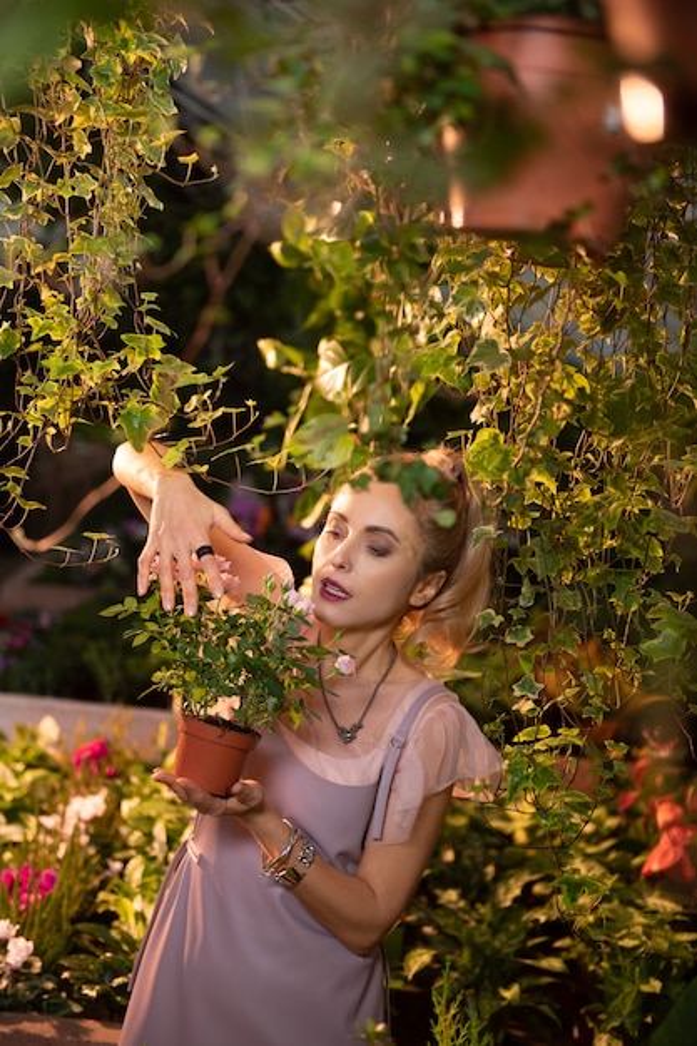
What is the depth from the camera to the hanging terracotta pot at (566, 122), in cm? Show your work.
Opposite edges: (537, 16), (537, 231)
Real size across the view: about 19.3 cm
Apparent size = 231 - 16 = 215 px
Focal length: about 1540 px
Distance from the camera = focal length * real size / apparent size = 1540 * 19.3 / 215 = 138.2 cm
